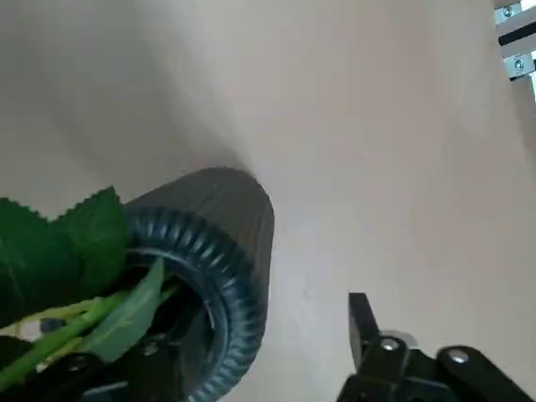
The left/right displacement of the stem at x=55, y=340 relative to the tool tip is 0.061 m to the left.
